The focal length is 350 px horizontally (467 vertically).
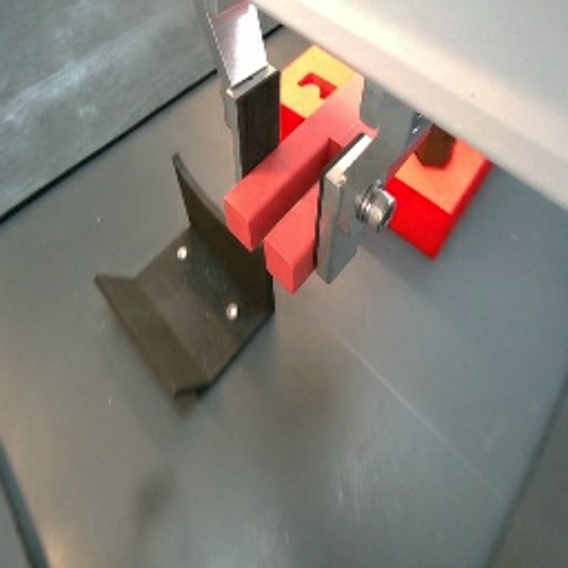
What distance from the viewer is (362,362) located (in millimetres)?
294

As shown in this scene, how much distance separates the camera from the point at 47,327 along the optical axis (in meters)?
0.326

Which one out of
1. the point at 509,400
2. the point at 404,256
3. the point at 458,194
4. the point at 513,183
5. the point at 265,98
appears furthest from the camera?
the point at 513,183

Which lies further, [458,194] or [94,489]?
[458,194]

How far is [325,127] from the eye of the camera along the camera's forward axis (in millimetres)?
158

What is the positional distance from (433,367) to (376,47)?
259 mm

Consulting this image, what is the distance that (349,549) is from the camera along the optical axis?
23.4 centimetres

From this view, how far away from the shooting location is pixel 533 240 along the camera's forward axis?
0.342 meters

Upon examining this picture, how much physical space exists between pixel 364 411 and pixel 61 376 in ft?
0.862

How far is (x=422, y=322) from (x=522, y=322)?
87 mm

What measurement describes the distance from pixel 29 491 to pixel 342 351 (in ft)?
0.850

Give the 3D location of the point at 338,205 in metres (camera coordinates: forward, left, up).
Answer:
(0.109, -0.019, 0.019)

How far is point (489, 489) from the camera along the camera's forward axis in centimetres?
24.6

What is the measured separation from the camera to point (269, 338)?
0.309m

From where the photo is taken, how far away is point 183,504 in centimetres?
25.2

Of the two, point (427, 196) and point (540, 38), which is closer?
point (540, 38)

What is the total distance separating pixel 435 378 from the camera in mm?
284

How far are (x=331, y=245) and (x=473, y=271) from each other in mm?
268

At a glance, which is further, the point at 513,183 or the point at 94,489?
the point at 513,183

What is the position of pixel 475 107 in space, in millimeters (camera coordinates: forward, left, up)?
(62, -36, 24)

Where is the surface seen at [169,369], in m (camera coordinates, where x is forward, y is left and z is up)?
(0.266, 0.083, -0.049)

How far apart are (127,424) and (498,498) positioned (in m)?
0.283

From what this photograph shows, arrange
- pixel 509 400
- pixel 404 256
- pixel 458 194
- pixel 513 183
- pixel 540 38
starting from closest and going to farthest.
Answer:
1. pixel 540 38
2. pixel 509 400
3. pixel 458 194
4. pixel 404 256
5. pixel 513 183
